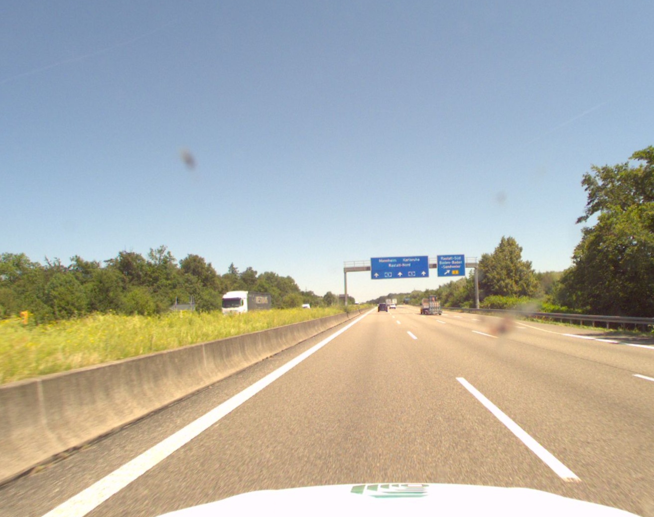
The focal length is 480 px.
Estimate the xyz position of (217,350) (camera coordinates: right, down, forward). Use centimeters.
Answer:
(-223, 196, 1041)

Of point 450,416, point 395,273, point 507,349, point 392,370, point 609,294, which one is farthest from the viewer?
point 395,273

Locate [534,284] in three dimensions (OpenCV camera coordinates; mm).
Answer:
(33956, 4228, 74676)

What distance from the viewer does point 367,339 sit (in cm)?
2106

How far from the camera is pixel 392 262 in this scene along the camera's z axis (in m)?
76.2

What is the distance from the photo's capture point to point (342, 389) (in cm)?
862

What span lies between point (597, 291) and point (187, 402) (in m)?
34.8

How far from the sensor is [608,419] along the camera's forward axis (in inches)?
221

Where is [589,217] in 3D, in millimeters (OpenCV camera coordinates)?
(22728, -3491, 39549)

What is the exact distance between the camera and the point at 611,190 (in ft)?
128

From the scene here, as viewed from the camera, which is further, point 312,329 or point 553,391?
point 312,329

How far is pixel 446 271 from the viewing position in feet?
246

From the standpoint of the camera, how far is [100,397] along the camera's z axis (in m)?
6.15

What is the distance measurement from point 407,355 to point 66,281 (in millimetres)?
79995

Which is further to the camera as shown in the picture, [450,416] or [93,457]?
[450,416]

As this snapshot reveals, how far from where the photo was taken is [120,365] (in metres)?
6.66

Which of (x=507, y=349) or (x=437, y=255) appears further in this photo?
(x=437, y=255)

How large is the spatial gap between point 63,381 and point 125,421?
1.12 meters

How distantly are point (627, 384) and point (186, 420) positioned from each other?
7.51 m

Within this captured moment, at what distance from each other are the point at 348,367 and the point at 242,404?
4.46m

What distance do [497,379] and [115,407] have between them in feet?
22.3

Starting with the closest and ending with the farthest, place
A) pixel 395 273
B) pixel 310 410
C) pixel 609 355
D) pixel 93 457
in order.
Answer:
pixel 93 457
pixel 310 410
pixel 609 355
pixel 395 273

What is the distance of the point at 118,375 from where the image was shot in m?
6.58
